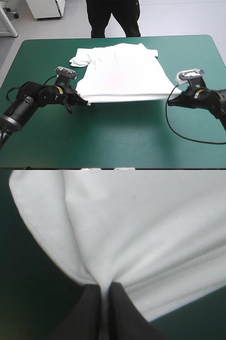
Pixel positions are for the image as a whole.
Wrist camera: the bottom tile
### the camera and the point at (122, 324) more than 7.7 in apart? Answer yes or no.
no

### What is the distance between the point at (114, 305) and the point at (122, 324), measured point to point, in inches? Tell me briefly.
~0.6 in

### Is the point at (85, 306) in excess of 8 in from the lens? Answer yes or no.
no

